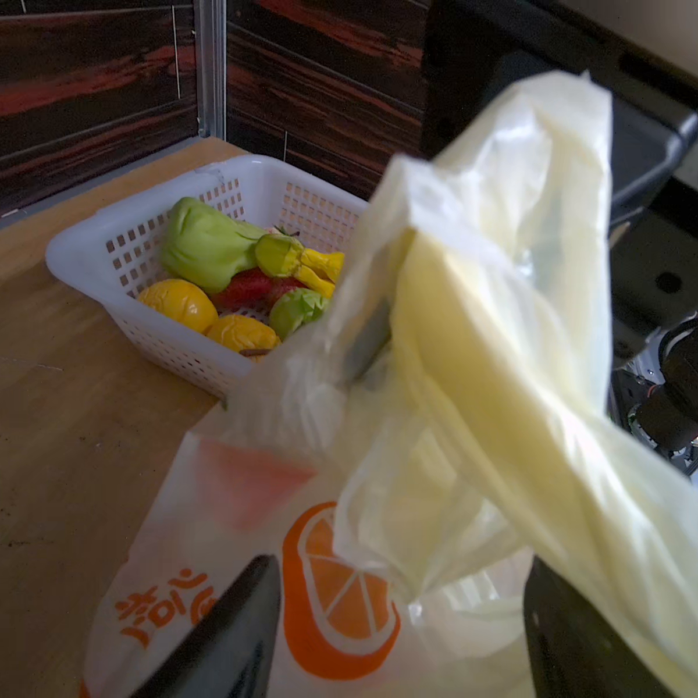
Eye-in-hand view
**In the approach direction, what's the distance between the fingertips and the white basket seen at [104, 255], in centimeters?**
23.9 centimeters

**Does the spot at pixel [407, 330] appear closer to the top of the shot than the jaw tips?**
yes

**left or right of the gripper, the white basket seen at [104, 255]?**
left

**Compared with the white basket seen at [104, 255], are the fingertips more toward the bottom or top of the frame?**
bottom

